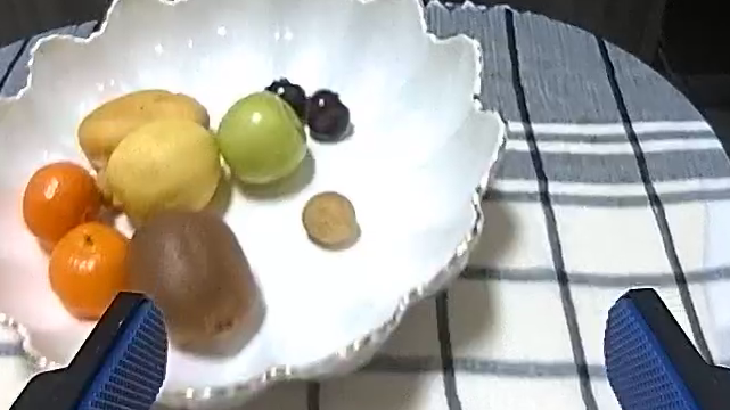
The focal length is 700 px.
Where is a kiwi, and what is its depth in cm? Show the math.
Pixel: (195, 275)
Opposite edges: (152, 219), (232, 337)
Size in pixels = sqrt((232 - 152)**2 + (337 - 219)**2) = 143 px
Physical size ~ 6.3 cm
Distance from the camera = focal length * physical size / size in pixels = 700 * 6.3 / 143 = 30.8 cm
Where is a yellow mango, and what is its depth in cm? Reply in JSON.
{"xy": [136, 119], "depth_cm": 37.4}
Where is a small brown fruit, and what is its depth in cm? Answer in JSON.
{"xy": [331, 218], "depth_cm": 33.9}
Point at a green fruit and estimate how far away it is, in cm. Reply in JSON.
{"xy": [263, 138], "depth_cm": 35.5}
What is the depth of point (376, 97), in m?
0.408
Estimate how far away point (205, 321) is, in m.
0.285
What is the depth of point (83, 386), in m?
0.084
